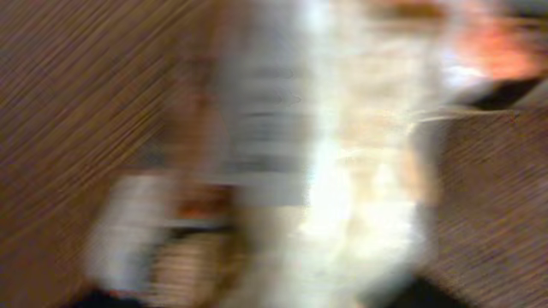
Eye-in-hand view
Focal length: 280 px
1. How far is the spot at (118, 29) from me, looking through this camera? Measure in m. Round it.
The depth is 0.12 meters.
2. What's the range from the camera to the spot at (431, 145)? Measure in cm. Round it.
That's 10 centimeters.
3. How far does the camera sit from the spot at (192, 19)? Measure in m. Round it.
0.11 meters, roughly.
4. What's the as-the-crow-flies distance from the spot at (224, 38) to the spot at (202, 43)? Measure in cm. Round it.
Somewhere around 1 centimeter.
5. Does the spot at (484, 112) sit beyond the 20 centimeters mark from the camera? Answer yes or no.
No.
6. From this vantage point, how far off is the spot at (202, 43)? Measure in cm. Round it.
Approximately 11 centimeters.
